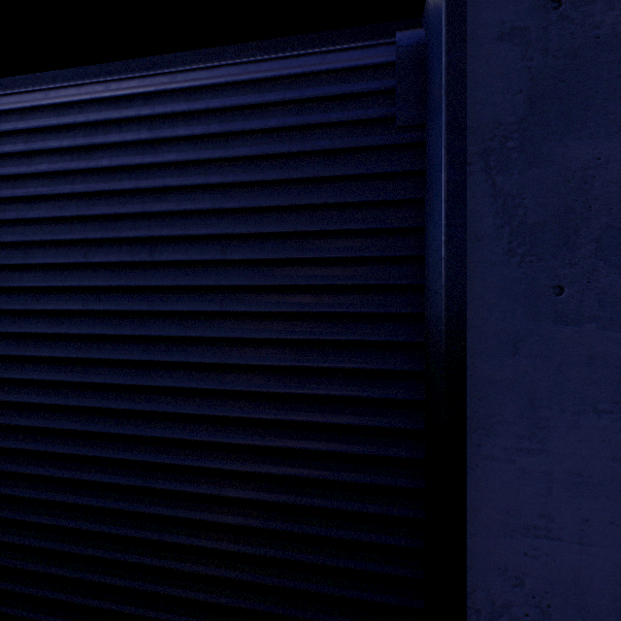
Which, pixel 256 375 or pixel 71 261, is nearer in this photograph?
pixel 256 375

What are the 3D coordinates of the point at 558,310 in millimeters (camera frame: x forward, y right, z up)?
(1107, 884, -2)

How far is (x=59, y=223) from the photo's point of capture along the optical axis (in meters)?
1.82

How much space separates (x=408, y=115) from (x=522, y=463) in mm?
1536

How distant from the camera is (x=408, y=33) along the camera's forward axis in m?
1.54

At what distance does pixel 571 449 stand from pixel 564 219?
2.67ft

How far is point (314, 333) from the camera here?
5.07 ft

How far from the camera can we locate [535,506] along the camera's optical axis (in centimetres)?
110

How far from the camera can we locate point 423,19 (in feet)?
5.11

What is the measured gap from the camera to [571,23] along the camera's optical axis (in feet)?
3.69

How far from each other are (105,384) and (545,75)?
2.45 meters

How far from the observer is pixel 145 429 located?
1.69 metres

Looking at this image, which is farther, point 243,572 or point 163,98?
point 163,98

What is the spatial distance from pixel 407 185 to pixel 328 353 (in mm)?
894

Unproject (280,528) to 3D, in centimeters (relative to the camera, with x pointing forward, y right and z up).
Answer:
(155, -15, -109)

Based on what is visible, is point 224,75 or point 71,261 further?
point 71,261

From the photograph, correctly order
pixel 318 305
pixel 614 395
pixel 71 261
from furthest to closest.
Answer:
1. pixel 71 261
2. pixel 318 305
3. pixel 614 395

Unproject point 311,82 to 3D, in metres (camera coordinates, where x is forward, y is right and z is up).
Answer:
(1.58, 0.01, 1.16)

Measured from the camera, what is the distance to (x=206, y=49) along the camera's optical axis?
70.4 inches

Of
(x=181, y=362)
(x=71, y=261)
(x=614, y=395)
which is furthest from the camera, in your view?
(x=71, y=261)

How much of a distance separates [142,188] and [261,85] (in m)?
0.85

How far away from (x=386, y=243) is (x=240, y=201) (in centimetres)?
79

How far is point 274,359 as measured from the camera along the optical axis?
1.58 meters
